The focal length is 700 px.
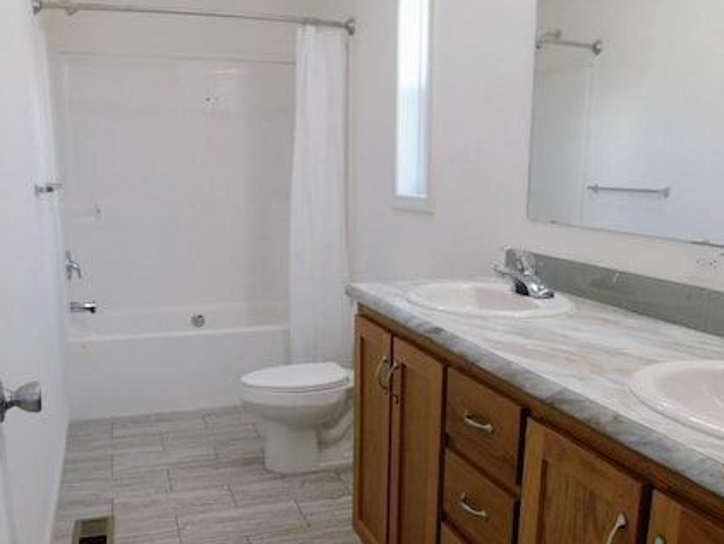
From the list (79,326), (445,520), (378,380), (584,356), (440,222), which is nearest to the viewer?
(584,356)

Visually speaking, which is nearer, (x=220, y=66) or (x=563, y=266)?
(x=563, y=266)

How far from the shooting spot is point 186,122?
4.37 meters

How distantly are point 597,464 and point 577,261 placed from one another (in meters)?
1.05

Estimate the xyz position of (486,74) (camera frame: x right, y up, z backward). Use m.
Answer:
(0.42, 0.67, -2.45)

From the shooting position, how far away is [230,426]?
142 inches

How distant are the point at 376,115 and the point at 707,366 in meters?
2.26

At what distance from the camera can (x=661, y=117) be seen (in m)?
1.76

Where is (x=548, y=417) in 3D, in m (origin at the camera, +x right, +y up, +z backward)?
(0.33, -0.26, -1.23)

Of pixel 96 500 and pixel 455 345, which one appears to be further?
pixel 96 500

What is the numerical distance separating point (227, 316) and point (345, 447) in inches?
62.4

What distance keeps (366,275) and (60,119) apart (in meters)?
2.05

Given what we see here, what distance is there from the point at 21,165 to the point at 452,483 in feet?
5.76

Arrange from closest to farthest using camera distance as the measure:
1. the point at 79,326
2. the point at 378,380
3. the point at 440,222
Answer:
the point at 378,380
the point at 440,222
the point at 79,326

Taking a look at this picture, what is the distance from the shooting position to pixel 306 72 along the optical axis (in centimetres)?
356

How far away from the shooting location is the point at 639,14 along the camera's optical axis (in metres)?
1.84

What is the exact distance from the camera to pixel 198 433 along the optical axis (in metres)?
3.50

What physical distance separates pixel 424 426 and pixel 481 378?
33cm

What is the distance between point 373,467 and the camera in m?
2.12

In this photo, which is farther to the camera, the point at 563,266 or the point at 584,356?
the point at 563,266

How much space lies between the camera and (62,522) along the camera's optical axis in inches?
101

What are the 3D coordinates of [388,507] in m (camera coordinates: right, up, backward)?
(0.08, -0.68, -1.99)

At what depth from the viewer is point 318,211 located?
363 cm
